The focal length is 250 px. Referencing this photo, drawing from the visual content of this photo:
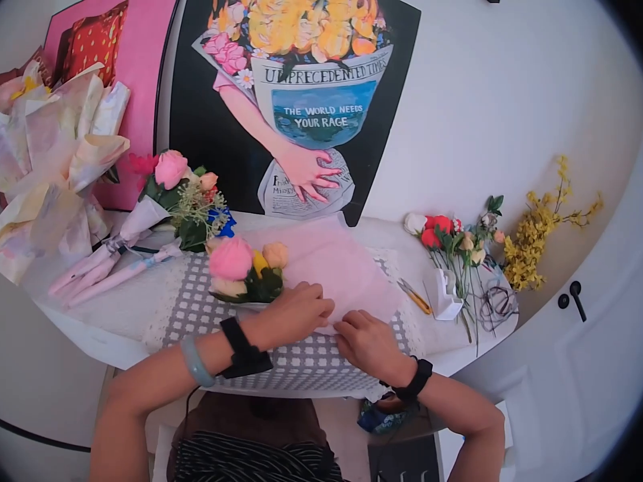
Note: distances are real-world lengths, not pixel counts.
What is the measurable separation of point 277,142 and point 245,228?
8.00 inches

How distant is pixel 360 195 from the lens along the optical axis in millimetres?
561

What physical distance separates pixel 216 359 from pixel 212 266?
0.118 meters

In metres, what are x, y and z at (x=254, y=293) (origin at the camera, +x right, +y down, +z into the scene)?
(-0.098, 0.079, 0.352)

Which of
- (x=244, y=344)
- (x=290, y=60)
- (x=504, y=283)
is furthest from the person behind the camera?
(x=504, y=283)

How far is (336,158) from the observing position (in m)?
0.499

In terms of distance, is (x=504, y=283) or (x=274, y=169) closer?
(x=274, y=169)

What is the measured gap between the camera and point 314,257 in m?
0.483

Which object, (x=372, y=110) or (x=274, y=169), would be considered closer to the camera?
(x=372, y=110)

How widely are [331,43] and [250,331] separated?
490 mm

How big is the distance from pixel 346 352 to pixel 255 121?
436 mm

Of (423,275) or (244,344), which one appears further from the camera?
(423,275)

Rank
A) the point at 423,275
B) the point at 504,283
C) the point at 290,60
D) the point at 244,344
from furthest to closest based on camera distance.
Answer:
1. the point at 504,283
2. the point at 423,275
3. the point at 290,60
4. the point at 244,344

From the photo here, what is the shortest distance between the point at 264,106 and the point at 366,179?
10.65 inches

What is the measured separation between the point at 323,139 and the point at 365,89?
0.136 meters

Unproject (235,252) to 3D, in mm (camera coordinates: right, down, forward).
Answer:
(-109, 15, 301)

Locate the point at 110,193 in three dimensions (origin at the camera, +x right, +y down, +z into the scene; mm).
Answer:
(-475, -106, 400)

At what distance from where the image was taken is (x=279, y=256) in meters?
0.376

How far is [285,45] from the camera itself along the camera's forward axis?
34.1 centimetres

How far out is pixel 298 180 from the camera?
51.9 cm

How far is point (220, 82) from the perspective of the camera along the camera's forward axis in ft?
1.203

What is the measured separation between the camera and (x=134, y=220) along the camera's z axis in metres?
0.310

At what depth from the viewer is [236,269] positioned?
299 mm
